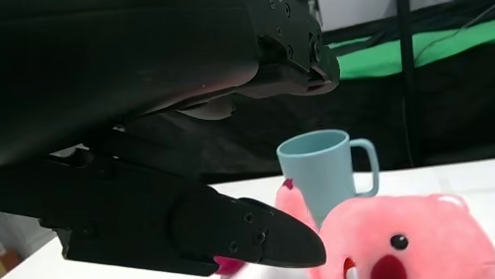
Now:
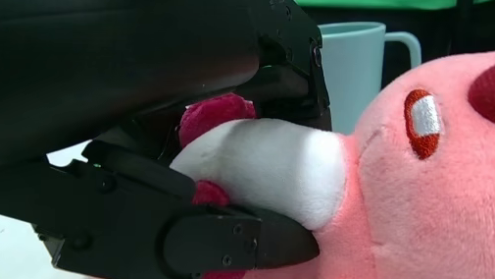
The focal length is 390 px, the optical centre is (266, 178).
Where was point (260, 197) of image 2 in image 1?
out of view
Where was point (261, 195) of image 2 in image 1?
out of view
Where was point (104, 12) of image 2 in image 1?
on the gripper
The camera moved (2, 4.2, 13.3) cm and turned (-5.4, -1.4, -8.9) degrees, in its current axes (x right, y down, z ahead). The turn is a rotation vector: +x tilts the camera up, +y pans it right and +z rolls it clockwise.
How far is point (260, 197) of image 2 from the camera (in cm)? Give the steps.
Match in image 1: out of view, so can't triangulate
Depth by eye ≈ 11.3 cm
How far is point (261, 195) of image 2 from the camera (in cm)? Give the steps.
Match in image 1: out of view, so can't triangulate
Depth by eye ≈ 11.3 cm
